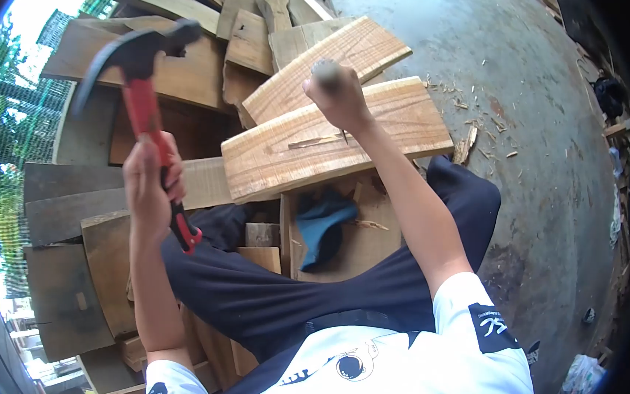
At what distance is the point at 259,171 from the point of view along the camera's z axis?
1.693 feet

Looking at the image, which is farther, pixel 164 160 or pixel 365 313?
pixel 365 313

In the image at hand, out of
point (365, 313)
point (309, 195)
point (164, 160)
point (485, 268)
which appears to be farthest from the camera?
point (485, 268)

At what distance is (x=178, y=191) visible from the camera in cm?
23.0

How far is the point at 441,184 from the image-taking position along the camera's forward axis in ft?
1.937

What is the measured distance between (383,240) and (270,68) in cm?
74.4

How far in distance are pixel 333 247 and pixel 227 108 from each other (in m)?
0.643

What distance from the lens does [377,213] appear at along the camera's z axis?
1.924 ft

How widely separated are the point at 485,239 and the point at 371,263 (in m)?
0.313

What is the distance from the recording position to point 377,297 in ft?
1.312

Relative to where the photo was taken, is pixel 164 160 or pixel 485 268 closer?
pixel 164 160

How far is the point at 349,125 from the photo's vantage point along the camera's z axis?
296mm

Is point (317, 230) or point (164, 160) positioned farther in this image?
point (317, 230)

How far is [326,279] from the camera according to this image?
59.7 centimetres

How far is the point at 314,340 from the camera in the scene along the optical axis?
0.991 feet

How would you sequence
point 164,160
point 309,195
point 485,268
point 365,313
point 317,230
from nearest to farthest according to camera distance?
point 164,160 < point 365,313 < point 317,230 < point 309,195 < point 485,268

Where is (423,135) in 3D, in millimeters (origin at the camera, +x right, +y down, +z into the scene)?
(243, -137, 454)

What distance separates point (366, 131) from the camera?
300 mm

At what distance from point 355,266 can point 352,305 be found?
0.657ft

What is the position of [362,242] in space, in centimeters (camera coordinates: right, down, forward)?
(12.7, 11.9, 58.7)

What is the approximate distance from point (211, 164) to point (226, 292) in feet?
1.538

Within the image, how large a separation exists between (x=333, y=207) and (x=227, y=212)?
30.0 centimetres

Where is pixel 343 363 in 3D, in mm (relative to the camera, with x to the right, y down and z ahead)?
(38, 195, 215)
